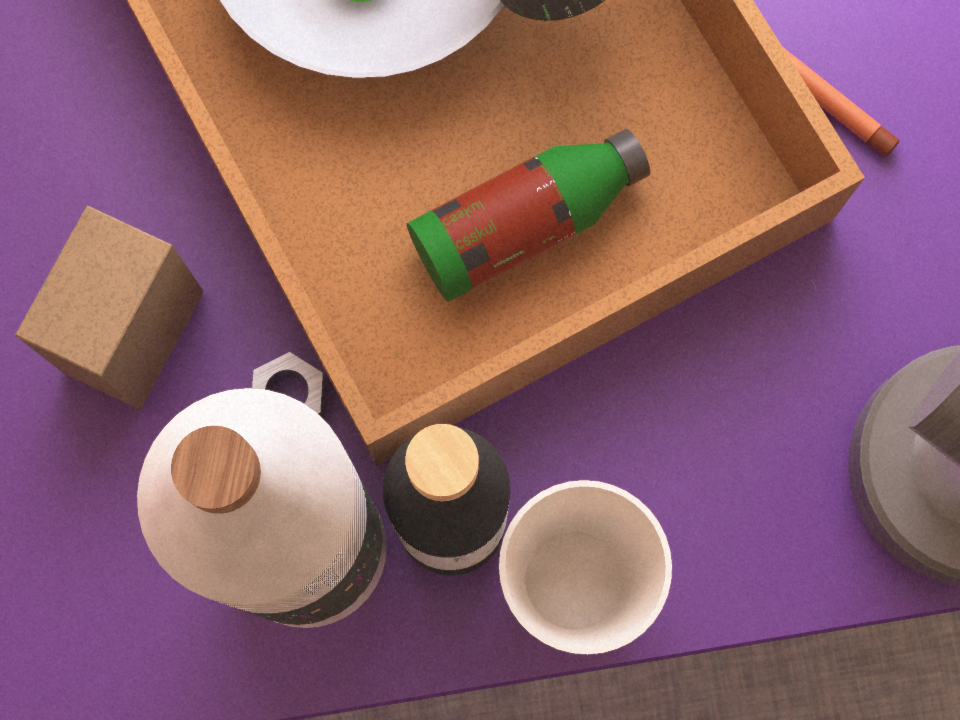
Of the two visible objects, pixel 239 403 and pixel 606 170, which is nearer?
pixel 239 403

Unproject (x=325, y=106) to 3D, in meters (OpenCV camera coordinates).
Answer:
(-0.091, -0.149, 0.906)

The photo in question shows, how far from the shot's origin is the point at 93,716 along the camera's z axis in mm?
835

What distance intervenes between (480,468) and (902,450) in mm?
269

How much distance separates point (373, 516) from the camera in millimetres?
753

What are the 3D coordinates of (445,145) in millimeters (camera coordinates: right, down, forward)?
(-20, -125, 901)

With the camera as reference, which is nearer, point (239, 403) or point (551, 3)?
point (239, 403)

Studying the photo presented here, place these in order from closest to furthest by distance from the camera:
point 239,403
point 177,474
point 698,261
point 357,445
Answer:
point 177,474, point 239,403, point 698,261, point 357,445

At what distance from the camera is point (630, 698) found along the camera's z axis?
1.493 m

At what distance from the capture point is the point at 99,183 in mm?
899

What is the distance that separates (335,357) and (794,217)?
0.836 feet

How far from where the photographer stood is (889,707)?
4.893ft

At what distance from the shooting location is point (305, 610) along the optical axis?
71.5 centimetres

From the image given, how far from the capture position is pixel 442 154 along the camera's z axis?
90.0 cm

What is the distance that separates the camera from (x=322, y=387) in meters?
0.856

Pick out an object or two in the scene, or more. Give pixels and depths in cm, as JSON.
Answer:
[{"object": "bottle", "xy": [524, 211], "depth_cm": 84.1}, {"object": "cup", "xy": [585, 567], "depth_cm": 84.8}]

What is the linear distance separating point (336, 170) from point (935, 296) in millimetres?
353

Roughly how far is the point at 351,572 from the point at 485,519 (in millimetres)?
67
